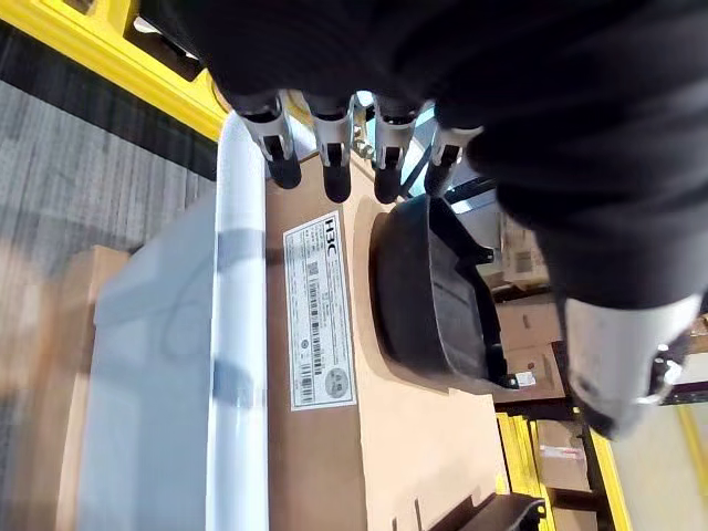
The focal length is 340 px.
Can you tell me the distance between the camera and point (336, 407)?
192 millimetres

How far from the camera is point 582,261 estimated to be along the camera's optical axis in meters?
0.073

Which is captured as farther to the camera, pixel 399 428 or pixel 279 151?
pixel 399 428

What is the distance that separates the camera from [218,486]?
0.590 ft

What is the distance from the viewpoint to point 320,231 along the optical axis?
0.725 feet

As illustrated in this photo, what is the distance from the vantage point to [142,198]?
587 millimetres

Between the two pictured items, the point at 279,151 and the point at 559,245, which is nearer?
the point at 559,245

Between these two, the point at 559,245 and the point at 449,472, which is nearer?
the point at 559,245

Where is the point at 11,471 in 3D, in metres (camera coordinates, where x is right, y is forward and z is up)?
(-0.400, 0.385, -0.213)

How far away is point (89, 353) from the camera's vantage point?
1.412ft

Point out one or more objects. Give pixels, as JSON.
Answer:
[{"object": "white label", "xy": [318, 313]}]

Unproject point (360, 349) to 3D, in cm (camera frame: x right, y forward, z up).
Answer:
(-0.1, 20.0, -3.7)

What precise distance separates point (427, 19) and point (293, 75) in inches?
1.19

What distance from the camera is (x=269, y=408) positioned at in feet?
0.703

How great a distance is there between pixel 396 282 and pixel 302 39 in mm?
153

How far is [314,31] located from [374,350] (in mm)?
171

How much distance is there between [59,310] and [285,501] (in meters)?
0.452

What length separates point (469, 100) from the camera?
64 millimetres
